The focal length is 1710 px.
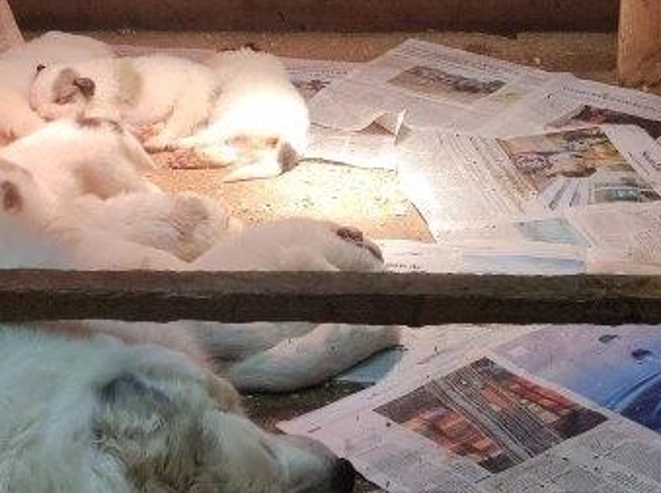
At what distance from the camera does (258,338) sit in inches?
129

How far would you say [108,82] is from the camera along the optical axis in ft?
13.5

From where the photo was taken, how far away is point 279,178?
412cm

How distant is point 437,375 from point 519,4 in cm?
196

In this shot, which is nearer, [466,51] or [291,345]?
[291,345]

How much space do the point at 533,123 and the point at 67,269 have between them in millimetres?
1844

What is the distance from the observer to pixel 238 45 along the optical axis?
4819mm

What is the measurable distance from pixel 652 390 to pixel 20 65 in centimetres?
180

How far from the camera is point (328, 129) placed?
4319 mm

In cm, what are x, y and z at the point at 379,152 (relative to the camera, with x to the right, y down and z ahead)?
(12, -23, 420)

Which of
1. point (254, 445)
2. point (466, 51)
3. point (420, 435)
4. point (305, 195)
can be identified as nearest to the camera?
point (254, 445)

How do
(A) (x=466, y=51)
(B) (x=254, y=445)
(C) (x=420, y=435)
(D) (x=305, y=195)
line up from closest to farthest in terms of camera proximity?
(B) (x=254, y=445)
(C) (x=420, y=435)
(D) (x=305, y=195)
(A) (x=466, y=51)

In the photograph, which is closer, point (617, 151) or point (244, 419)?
point (244, 419)

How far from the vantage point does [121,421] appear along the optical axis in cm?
248

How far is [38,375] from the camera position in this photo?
2664 millimetres

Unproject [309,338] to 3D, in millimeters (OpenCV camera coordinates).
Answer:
(-41, 177, 3289)

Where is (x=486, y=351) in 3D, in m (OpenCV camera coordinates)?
(0.30, 0.21, 3.35)

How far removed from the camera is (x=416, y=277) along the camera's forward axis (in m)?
2.77

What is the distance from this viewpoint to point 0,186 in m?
3.32

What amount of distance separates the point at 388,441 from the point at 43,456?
795 millimetres

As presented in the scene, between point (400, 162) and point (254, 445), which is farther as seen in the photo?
point (400, 162)

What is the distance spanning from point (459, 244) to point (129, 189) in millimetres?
743

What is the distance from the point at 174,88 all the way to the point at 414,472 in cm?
153
